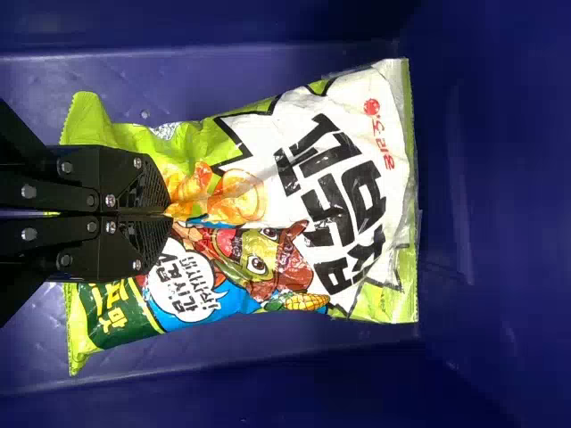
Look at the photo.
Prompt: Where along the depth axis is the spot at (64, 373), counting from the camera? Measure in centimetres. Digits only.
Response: 21.1

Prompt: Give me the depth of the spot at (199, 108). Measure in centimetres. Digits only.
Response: 22.2

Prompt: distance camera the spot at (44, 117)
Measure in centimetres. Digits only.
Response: 20.9

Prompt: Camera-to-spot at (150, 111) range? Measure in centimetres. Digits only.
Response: 21.7

